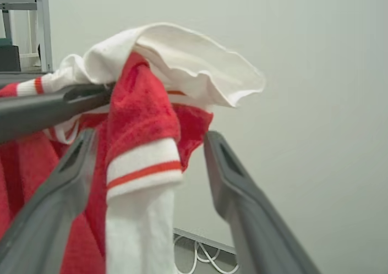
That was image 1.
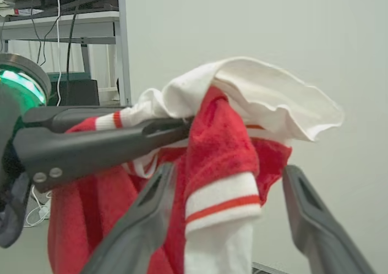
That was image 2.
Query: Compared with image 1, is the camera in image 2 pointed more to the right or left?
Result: left
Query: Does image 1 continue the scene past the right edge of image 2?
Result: yes
